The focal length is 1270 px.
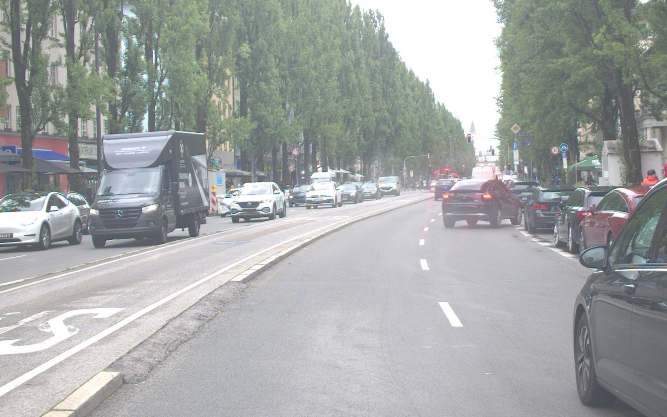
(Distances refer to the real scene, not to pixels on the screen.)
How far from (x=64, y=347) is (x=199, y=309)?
124 inches

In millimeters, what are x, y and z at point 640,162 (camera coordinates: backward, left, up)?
(-55089, -13275, 1988)

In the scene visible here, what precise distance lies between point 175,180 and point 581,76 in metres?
27.4

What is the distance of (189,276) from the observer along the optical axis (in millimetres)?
20436

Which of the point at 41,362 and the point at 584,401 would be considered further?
the point at 41,362

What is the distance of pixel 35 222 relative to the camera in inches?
1365

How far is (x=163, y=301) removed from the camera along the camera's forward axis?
1588cm

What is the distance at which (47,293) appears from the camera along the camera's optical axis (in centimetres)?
1846

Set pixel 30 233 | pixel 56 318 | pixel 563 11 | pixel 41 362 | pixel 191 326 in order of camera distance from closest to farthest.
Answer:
1. pixel 41 362
2. pixel 191 326
3. pixel 56 318
4. pixel 30 233
5. pixel 563 11

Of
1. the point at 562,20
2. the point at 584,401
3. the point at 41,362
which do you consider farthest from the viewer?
the point at 562,20

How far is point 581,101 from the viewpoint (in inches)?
2191

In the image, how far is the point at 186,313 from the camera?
46.4ft

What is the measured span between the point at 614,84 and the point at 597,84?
2.46ft

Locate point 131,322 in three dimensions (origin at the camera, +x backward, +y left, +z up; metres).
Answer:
(-13.32, 2.12, -1.18)

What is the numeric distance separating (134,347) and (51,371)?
4.45 ft

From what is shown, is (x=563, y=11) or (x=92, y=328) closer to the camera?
(x=92, y=328)

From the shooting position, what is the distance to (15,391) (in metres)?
8.97

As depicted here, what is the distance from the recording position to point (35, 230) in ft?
113

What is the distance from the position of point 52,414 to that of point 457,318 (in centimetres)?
742

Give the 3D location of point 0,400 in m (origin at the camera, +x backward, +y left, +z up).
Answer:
(-8.53, 2.24, -1.28)

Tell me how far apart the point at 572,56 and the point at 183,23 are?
30.0 m

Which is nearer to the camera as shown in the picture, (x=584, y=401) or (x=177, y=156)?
(x=584, y=401)

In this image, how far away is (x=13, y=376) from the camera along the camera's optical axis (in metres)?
9.67
